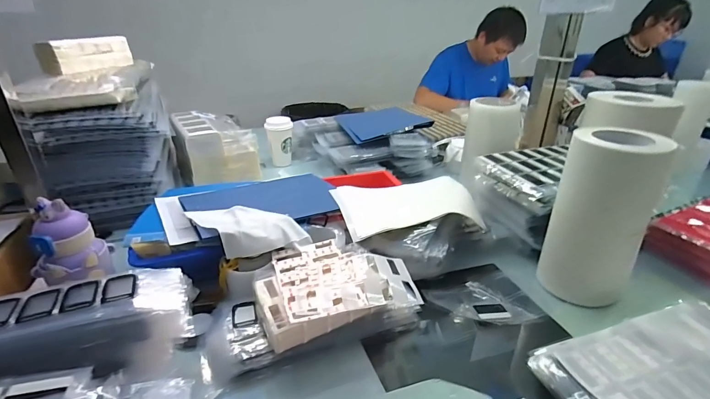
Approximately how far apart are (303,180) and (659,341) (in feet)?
2.34

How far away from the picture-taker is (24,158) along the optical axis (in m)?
0.68

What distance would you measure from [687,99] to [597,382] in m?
1.03

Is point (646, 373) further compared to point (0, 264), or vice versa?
point (0, 264)

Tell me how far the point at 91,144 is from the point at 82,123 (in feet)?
0.16

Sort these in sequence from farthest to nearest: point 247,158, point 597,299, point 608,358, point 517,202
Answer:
point 247,158, point 517,202, point 597,299, point 608,358

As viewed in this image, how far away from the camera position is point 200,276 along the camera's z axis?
638 mm

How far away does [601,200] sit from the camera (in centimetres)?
57.7

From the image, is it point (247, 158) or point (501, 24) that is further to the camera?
point (501, 24)

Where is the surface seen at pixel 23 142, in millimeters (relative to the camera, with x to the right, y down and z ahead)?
(-619, -106, 674)

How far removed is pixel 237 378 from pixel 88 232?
331mm

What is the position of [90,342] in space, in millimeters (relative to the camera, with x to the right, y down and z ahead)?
(-312, 169, 427)

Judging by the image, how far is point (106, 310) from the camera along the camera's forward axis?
1.420 ft

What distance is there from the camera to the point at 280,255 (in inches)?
24.01

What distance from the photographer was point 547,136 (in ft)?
3.41

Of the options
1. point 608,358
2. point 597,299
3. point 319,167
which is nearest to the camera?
point 608,358

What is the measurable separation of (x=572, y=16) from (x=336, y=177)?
724 mm

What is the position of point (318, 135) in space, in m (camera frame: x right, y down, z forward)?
(-0.117, -0.207, 1.163)

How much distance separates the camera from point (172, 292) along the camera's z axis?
1.594ft

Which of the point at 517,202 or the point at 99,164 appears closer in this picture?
the point at 517,202

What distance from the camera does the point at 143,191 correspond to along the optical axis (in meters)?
0.85

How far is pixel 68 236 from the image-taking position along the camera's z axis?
0.54m

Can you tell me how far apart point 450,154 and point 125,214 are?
0.90 m
